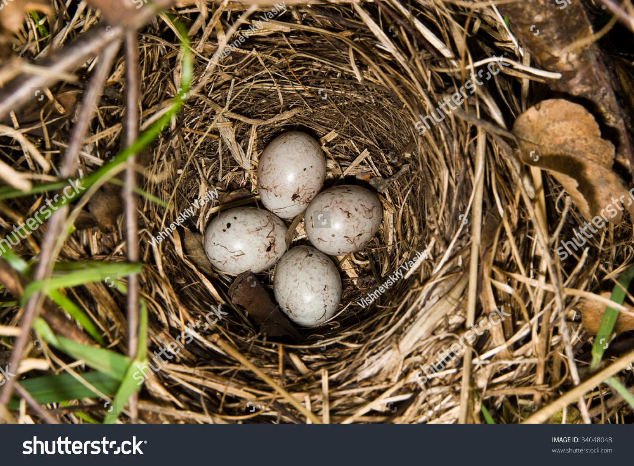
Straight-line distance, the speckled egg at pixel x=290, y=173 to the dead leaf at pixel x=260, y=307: 34 mm.
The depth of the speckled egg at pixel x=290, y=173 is 117 mm.
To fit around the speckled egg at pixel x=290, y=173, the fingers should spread 17 mm.
